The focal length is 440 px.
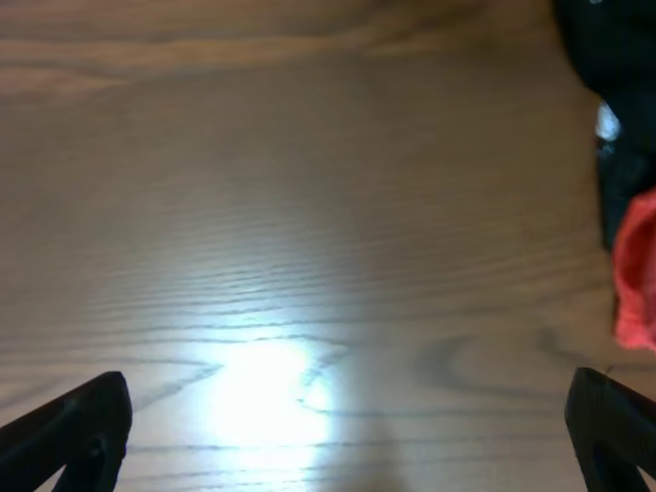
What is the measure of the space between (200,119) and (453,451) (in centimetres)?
27.5

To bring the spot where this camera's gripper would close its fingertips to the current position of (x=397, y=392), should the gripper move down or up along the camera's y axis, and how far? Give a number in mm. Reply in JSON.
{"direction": "down", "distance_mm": 64}

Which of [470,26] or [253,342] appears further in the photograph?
[253,342]

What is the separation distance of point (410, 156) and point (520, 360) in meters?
0.15

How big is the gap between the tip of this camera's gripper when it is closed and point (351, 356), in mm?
201

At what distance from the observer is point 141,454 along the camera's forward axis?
0.31 metres

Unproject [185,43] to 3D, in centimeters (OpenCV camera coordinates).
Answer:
(-8.2, -11.7, 25.6)

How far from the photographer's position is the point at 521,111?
261 mm

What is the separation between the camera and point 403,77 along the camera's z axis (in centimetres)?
25.8

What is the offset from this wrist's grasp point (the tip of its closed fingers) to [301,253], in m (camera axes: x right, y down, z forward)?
(-0.020, -0.030, 0.184)

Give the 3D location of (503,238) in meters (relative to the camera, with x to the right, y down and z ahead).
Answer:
(0.111, -0.005, 0.276)

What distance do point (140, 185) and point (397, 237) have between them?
0.16m

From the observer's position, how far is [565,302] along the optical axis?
28.3cm

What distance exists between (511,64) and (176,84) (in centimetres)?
19.7

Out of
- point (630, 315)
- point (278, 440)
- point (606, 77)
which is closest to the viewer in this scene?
point (606, 77)

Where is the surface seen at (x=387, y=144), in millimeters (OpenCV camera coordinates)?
(36, -61, 266)

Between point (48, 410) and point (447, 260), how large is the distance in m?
0.24

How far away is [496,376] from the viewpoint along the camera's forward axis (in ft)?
0.96

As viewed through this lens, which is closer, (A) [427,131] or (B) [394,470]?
(A) [427,131]

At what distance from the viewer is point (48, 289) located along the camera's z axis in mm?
285

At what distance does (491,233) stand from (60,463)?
25.2 cm

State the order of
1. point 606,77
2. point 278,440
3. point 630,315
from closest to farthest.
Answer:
1. point 606,77
2. point 630,315
3. point 278,440

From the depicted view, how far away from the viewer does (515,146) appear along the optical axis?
26.5cm

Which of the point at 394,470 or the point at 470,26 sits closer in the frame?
the point at 470,26

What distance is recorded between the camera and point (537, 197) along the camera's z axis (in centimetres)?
27.0

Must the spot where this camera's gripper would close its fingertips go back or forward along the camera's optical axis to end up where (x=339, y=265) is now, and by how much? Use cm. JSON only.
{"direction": "forward", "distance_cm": 18.5}

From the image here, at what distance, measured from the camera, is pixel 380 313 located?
0.29 m
